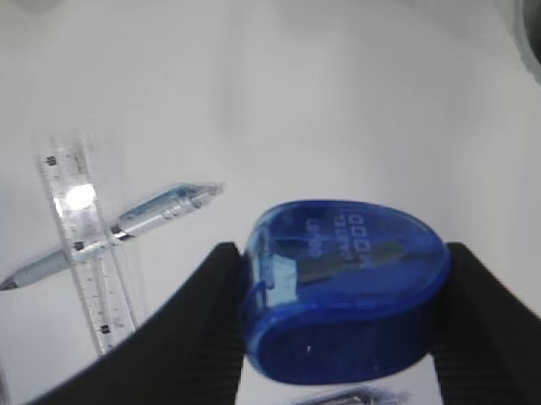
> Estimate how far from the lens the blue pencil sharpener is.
It's roughly 9.8 cm from the lens.
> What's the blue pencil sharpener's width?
About 3.3 cm across.
